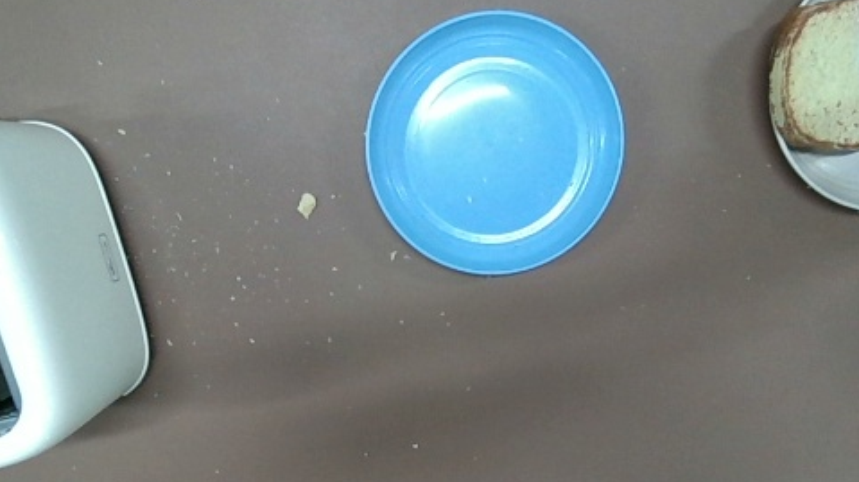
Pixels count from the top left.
Q1. Ignore everything else; how wide is the blue plate @ (x=497, y=117) in cm?
A1. 19.8 centimeters

Q2. Compute the depth of the bread slice @ (x=856, y=60) in camera coordinates. Measure in cm.
A2. 51.1 centimeters

Q3. From the camera, how far is the blue plate @ (x=497, y=117) in cm?
A3. 54.4 centimeters

Q4. The blue plate @ (x=497, y=117) to the bread slice @ (x=856, y=60), how far in cm?
A4. 26.7 centimeters

